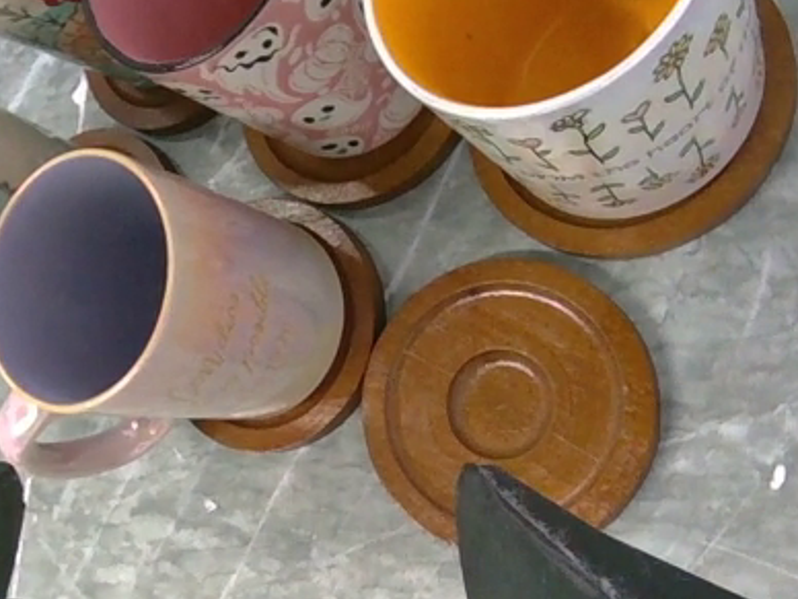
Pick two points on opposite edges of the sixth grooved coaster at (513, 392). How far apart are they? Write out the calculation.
True size ≈ 10.9 cm
Opposite edges: (362, 407), (657, 382)
Size in the image = √((657 - 362)² + (407 - 382)²) = 296 px
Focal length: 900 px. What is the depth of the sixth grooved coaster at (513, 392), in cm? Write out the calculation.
Depth = focal length · true size / size in the image = 900 · 10.9 / 296 = 33.1 cm
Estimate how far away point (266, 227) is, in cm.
32.4
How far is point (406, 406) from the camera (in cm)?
34.8
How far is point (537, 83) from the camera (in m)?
0.325
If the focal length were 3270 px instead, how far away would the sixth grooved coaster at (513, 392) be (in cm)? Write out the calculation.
Depth = focal length · true size / size in the image = 3270 · 10.9 / 296 = 120.4 cm
